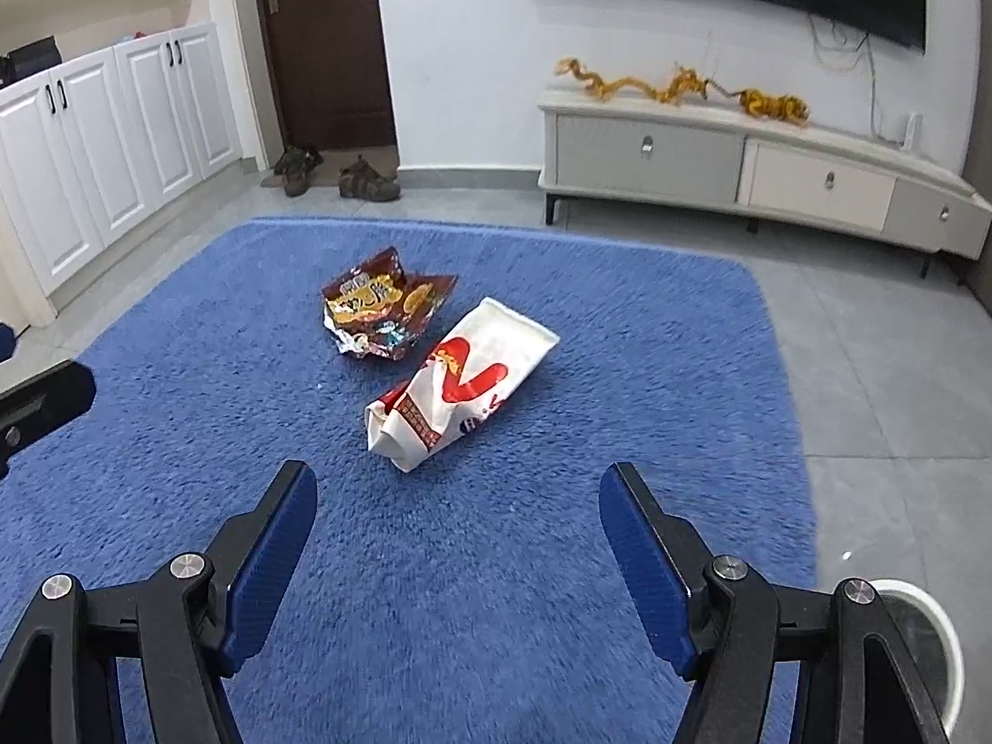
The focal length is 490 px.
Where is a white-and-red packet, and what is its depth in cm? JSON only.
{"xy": [494, 349], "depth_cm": 29.9}
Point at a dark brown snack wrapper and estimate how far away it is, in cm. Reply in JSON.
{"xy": [376, 309], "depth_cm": 37.6}
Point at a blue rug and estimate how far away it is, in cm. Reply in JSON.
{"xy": [459, 665], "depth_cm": 17.7}
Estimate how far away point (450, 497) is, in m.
0.248
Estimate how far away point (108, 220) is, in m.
1.658
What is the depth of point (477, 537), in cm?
22.8
